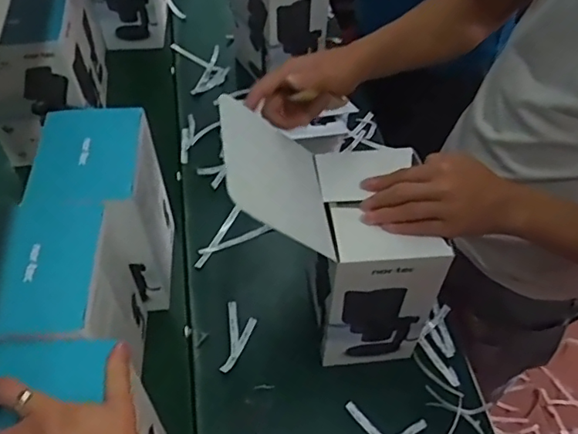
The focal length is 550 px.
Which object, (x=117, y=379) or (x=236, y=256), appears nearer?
(x=117, y=379)

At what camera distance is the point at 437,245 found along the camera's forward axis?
0.536 meters

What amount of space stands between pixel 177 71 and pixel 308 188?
2.049 feet

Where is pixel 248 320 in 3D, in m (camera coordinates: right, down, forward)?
(-0.054, 0.138, 0.739)

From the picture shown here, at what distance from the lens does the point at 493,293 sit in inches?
29.79

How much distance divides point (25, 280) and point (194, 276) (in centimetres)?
30.1

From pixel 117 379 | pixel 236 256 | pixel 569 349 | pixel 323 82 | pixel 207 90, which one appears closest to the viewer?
pixel 117 379

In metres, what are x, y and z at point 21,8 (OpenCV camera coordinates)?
(-0.415, -0.323, 0.862)

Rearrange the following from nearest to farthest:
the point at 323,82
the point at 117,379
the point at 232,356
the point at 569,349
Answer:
the point at 117,379, the point at 323,82, the point at 232,356, the point at 569,349

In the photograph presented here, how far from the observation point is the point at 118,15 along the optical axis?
1081 mm

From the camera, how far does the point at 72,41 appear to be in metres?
0.817

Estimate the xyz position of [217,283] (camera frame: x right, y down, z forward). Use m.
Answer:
(-0.102, 0.095, 0.788)

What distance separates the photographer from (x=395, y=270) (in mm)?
542

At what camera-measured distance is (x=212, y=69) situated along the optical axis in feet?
3.577

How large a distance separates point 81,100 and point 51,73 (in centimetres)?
6.4

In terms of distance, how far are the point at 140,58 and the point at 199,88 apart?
173mm

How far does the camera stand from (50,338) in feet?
1.589

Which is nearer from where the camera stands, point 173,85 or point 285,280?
point 285,280

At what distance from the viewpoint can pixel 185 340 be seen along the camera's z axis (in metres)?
0.740

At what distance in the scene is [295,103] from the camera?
23.31 inches

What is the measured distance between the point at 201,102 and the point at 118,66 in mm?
230

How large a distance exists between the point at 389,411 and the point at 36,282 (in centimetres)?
42.4

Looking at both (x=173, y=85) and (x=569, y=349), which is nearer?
(x=173, y=85)
